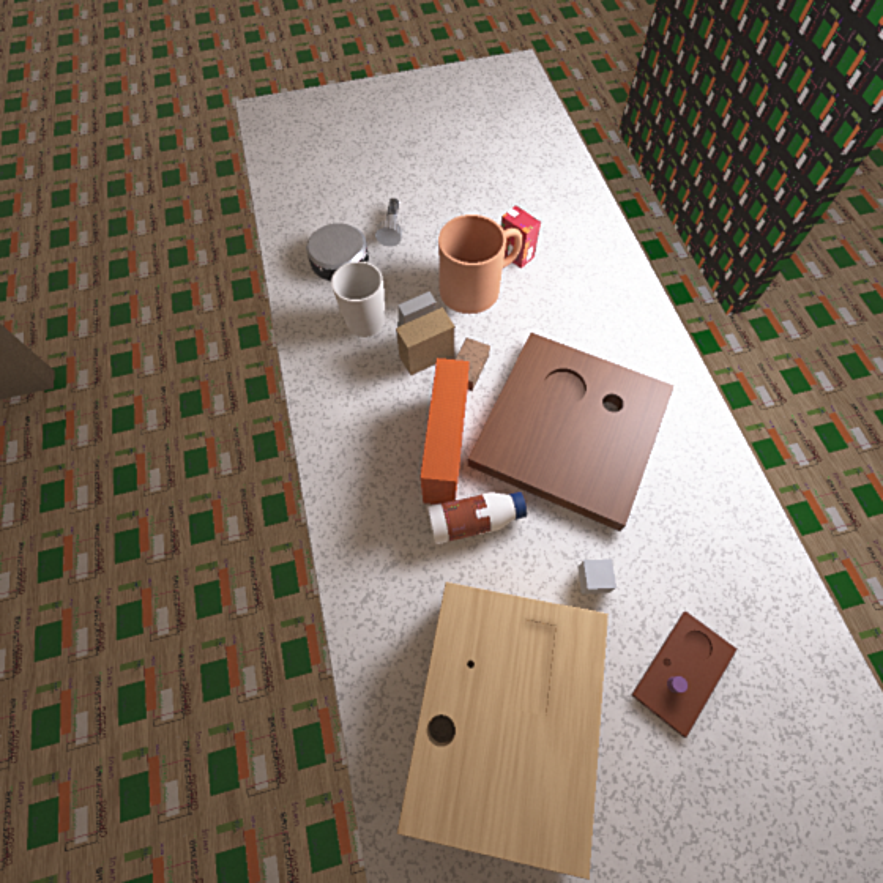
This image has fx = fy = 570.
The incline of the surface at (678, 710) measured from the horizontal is 0 deg.
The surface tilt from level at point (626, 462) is 0 deg.
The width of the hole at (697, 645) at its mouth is 3.0 centimeters.
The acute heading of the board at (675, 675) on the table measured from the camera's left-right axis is 50 deg.
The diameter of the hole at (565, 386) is 5.3 centimeters.
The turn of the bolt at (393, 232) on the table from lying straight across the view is 85 deg.
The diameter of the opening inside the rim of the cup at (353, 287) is 5.9 centimeters.
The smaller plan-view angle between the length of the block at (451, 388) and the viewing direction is 7 deg.
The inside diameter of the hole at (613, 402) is 2.7 centimeters.
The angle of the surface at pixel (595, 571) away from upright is 89 deg.
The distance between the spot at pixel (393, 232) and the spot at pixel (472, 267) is 17.5 centimeters.
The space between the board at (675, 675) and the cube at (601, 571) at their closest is 7.2 centimeters.
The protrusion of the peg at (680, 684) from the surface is 1.6 centimeters.
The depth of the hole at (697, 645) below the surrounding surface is 0.5 centimeters.
